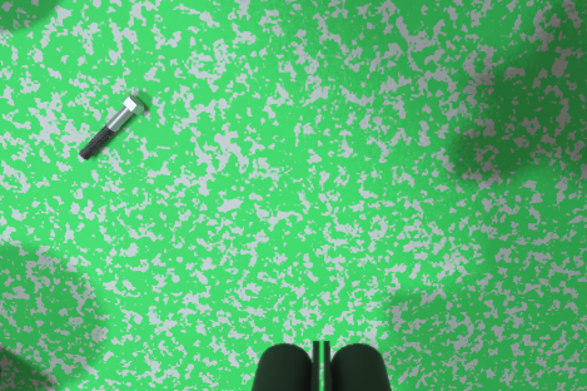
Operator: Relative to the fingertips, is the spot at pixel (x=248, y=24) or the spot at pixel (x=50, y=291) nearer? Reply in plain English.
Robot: the spot at pixel (x=248, y=24)
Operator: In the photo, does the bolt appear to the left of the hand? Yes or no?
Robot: yes
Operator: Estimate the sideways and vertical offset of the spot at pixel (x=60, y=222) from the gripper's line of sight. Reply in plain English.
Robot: Adjust 12.3 cm to the left and 1.2 cm up.
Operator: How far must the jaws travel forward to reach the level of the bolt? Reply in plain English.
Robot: 10.9 cm more.
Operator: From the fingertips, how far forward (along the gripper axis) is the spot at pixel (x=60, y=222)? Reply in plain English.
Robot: Roughly 11.5 cm ahead of the tips.
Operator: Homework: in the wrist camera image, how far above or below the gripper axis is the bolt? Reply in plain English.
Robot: Move 5.6 cm up.
